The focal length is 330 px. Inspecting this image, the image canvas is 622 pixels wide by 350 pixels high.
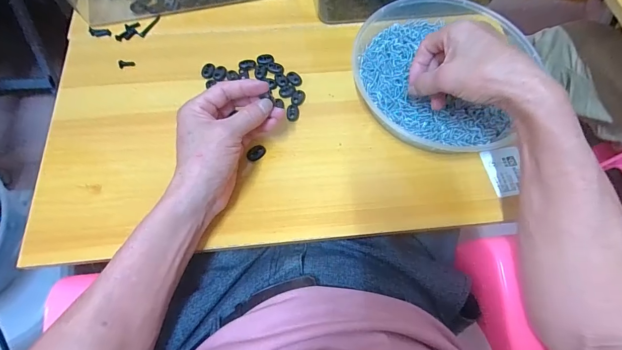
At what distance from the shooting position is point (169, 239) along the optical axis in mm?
287

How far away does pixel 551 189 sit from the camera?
0.929ft

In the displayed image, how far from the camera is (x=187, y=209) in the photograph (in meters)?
0.292

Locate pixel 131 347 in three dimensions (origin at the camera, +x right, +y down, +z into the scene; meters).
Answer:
(-0.146, 0.141, 0.271)

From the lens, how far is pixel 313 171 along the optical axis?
0.379m

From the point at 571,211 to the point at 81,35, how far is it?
585 mm

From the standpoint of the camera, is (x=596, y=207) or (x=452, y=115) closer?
(x=596, y=207)

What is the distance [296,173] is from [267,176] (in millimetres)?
33

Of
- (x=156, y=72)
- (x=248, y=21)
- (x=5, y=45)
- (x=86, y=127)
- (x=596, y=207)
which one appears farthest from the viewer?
(x=5, y=45)

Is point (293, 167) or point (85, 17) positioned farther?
point (85, 17)

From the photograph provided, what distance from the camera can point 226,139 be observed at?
0.982 ft

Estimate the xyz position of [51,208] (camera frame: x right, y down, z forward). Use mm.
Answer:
(-261, 34, 334)

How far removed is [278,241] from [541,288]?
24.7 centimetres

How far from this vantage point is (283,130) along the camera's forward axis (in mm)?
401

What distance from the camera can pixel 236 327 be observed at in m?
0.297

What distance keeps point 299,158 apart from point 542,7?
32.96 inches

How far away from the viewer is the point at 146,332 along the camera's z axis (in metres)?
0.280

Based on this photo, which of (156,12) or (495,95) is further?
(156,12)

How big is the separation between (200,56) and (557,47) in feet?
2.351

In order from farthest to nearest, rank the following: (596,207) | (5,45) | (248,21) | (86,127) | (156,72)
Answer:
(5,45), (248,21), (156,72), (86,127), (596,207)

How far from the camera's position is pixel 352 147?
397mm

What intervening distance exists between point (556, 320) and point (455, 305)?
90 millimetres

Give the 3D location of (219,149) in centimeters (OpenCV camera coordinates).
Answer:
(-8.2, -2.3, 29.7)
